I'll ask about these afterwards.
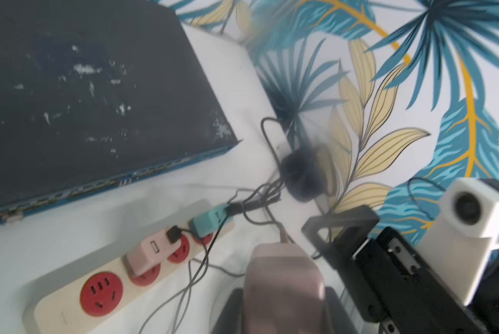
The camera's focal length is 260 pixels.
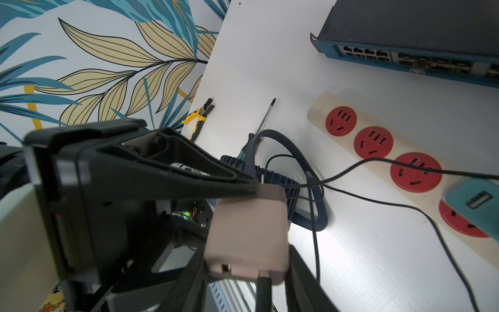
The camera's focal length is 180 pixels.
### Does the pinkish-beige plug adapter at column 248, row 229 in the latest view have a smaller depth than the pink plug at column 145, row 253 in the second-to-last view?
yes

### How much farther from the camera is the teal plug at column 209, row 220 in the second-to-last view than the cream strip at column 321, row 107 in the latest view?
8.2 cm

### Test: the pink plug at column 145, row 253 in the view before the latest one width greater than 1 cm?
yes

